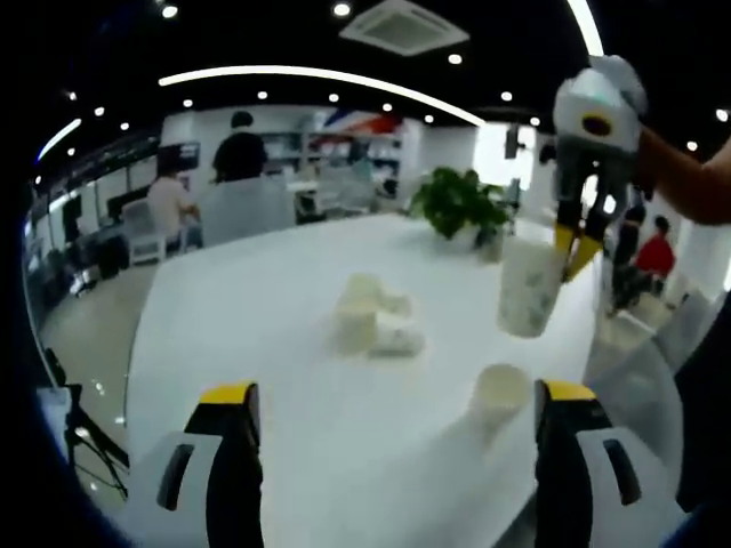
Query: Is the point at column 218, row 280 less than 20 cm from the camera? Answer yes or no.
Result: No
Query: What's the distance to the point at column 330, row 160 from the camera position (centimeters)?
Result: 482.2 cm, roughly.
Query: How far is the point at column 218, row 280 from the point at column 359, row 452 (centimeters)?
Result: 62.0 cm or so.
